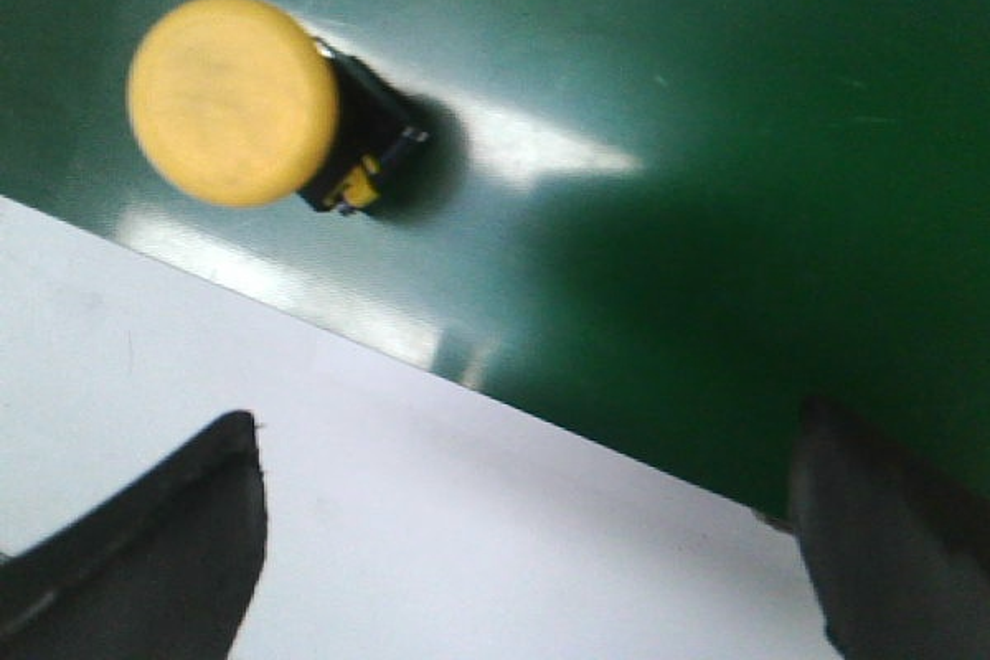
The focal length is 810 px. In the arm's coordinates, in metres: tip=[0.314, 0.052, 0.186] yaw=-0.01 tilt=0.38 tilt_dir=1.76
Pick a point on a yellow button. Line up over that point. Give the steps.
Yellow button: pixel (233, 89)
Where the gripper would land: (570, 366)
Gap right in the picture ≈ -0.058 m
Gap up in the picture ≈ 0.062 m
Picture right, in the arm's axes = (cos(yaw), sin(yaw)) = (cos(-0.01), sin(-0.01)) = (1.000, -0.010)
Picture up, in the arm's axes = (-sin(yaw), cos(yaw)) = (0.010, 1.000)
Move = gap right * picture right + gap up * picture up = -0.058 * (1.000, -0.010) + 0.062 * (0.010, 1.000) = (-0.057, 0.063) m
Goal = tip + move = (0.314, 0.052) + (-0.057, 0.063) = (0.257, 0.115) m
Distance to move = sqrt((-0.057)^2 + 0.063^2) = 0.085 m
Already lined up (within 0.02 m)? 0.085 >= 0.02, so no
